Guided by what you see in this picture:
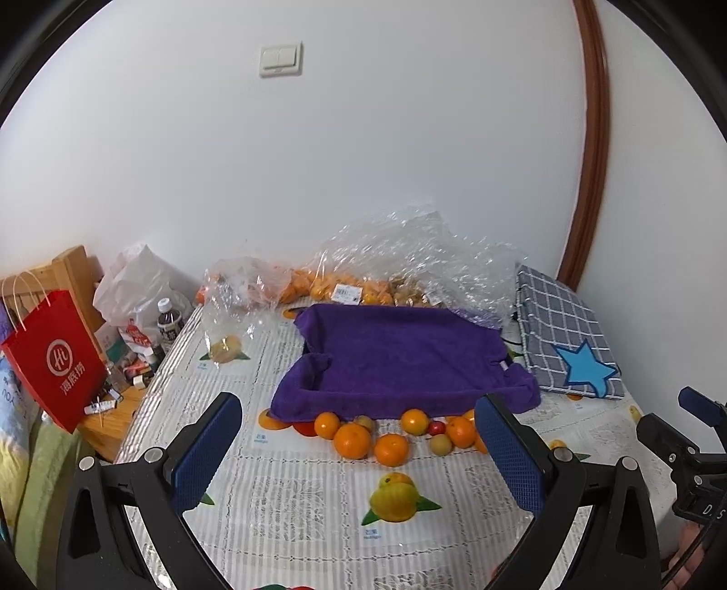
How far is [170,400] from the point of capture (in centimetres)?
32.5

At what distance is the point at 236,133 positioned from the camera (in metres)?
0.463

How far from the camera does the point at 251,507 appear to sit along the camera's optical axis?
0.227 metres

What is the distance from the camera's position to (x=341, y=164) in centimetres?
52.8

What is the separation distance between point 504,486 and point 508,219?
0.604 metres

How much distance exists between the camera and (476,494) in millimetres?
251

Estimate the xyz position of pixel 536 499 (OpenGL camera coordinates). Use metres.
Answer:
(0.051, -0.053, -0.055)

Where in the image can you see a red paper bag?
(57, 359)

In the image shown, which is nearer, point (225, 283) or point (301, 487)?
point (301, 487)

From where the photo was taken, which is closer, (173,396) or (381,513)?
(381,513)

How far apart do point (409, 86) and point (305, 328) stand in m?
0.535

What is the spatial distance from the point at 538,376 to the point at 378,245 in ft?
1.341

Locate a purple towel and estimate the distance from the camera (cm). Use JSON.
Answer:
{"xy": [405, 359], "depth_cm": 43.8}

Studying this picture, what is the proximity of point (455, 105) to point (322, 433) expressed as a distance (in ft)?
2.185

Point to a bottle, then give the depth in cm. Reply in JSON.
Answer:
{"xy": [169, 318], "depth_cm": 47.8}

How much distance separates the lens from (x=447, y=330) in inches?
19.90

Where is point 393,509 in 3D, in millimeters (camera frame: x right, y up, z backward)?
(35, -203, -238)

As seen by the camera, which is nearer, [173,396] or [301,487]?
[301,487]

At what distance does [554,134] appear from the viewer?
469mm

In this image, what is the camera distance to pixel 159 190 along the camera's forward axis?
1.649 ft
